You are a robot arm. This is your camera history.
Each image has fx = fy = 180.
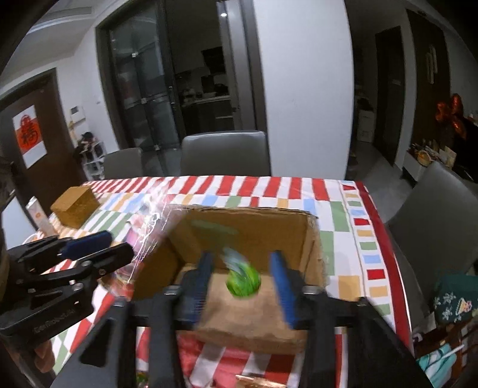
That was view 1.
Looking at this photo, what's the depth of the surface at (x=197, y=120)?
323.5 centimeters

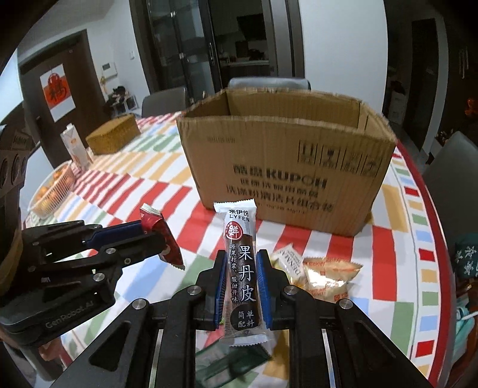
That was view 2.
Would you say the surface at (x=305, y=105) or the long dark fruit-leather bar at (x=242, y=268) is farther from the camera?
the surface at (x=305, y=105)

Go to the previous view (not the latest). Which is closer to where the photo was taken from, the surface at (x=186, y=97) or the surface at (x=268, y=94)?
the surface at (x=268, y=94)

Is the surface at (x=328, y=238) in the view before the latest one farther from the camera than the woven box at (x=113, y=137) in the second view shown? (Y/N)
N

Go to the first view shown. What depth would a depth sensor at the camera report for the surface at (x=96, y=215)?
53.4 centimeters

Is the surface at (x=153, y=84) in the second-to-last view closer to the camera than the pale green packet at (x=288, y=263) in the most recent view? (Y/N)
N

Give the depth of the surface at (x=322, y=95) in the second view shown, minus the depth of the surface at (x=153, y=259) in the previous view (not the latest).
-3.5 centimeters

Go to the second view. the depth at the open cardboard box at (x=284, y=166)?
17.8 centimeters

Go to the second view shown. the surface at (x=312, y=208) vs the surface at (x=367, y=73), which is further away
the surface at (x=367, y=73)

